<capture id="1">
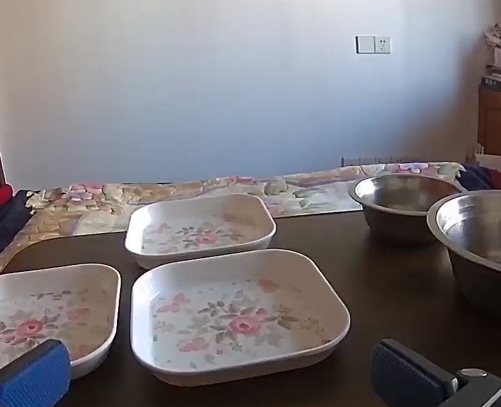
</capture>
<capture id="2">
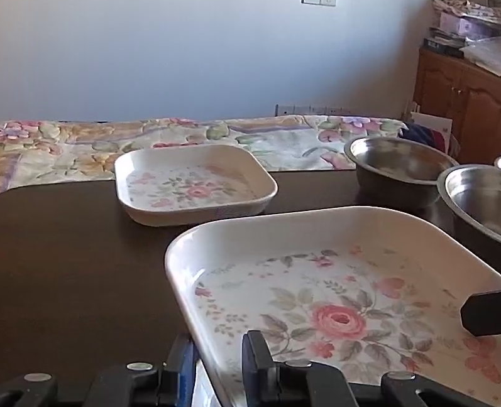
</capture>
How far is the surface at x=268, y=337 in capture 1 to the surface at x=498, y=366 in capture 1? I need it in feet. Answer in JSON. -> {"result_ft": 0.5}
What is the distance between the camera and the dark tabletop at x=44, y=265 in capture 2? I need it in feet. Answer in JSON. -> {"result_ft": 1.1}
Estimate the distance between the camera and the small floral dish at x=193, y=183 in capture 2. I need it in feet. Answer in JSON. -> {"result_ft": 1.5}
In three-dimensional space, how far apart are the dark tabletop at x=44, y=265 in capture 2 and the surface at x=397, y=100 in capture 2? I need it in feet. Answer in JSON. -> {"result_ft": 7.6}
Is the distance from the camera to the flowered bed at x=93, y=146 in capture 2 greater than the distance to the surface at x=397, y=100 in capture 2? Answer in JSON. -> {"result": false}
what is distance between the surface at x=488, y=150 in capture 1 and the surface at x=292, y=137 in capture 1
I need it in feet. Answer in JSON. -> {"result_ft": 3.3}
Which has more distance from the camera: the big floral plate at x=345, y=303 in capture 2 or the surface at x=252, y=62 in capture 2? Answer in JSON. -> {"result": "surface at x=252, y=62 in capture 2"}
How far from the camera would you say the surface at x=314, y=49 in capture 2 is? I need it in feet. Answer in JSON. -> {"result_ft": 7.1}
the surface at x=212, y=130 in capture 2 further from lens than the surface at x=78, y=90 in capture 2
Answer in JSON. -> {"result": false}
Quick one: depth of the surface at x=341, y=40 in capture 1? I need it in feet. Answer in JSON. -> {"result_ft": 6.9}
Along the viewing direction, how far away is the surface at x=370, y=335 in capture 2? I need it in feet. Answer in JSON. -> {"result_ft": 0.6}
